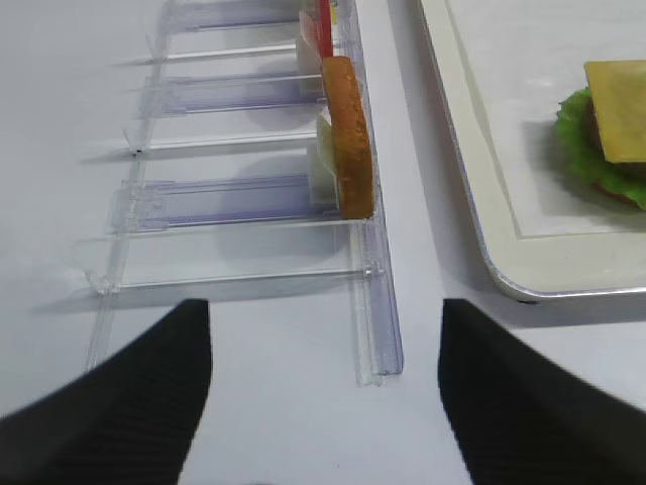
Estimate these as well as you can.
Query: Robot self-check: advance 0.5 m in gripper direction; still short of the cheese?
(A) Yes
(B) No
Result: B
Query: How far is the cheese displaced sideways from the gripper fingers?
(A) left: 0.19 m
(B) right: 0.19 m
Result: B
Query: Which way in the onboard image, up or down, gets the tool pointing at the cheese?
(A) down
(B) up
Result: B
